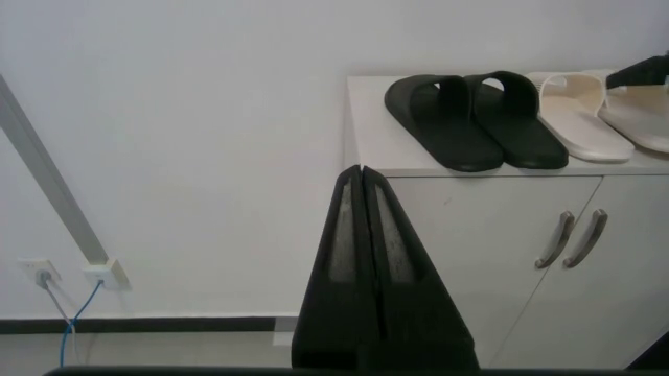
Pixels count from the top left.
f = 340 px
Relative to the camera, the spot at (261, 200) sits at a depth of 608 mm.
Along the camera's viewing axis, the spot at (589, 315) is 446 mm out.
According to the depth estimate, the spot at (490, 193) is 308 mm from the camera.
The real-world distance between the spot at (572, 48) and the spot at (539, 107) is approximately 199 mm.
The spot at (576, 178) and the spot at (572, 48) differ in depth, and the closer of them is the spot at (576, 178).
